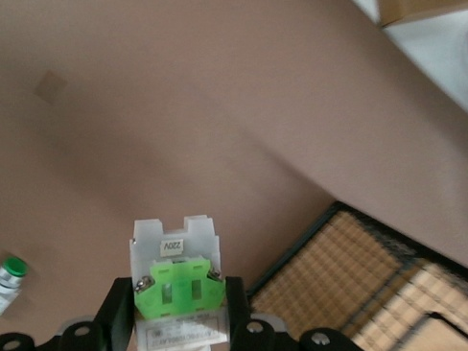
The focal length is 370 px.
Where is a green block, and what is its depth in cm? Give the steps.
Location: (183, 290)
Endpoints: (136, 293), (220, 281)
Span in pixels = sqrt((220 - 136)^2 + (293 - 281)^2) = 85 px
True span ≈ 3.5 cm
Depth = focal length * true span / span in pixels = 370 * 3.5 / 85 = 15.2 cm
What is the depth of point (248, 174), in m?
0.413
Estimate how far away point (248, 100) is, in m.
0.403
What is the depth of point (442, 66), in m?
0.419
